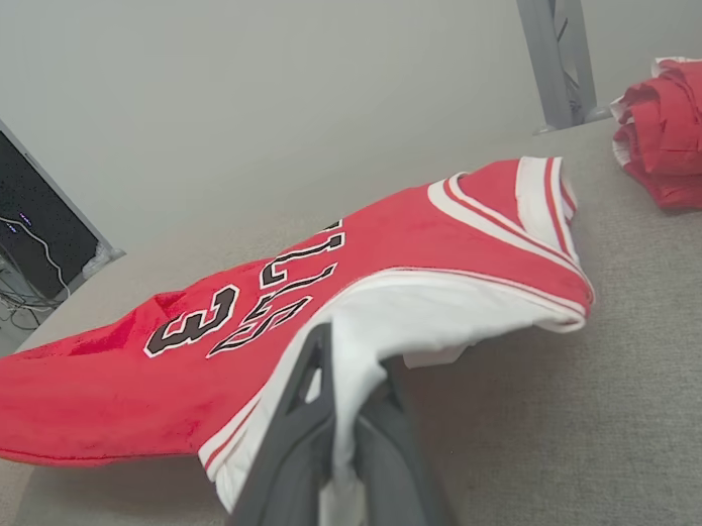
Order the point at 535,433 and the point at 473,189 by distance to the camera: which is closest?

the point at 535,433

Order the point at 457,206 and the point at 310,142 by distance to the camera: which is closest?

the point at 457,206

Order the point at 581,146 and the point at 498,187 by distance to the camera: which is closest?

the point at 498,187

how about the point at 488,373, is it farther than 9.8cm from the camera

yep

